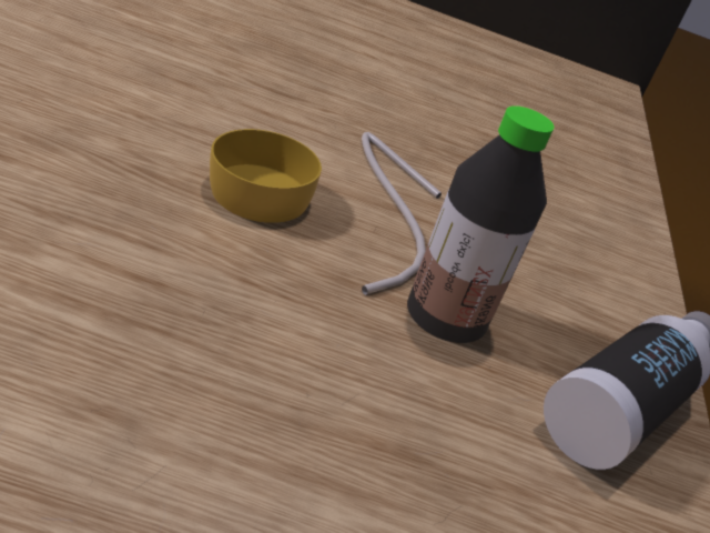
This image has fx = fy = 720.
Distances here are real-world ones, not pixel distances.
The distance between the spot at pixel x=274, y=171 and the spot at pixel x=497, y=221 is 9 inches.
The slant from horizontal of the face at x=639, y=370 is 5°.
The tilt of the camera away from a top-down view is 54°.
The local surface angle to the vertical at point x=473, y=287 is 0°.
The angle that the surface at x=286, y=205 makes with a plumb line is 6°.
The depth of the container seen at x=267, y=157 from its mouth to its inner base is 1 inch.
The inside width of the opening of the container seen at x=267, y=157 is 3 inches.
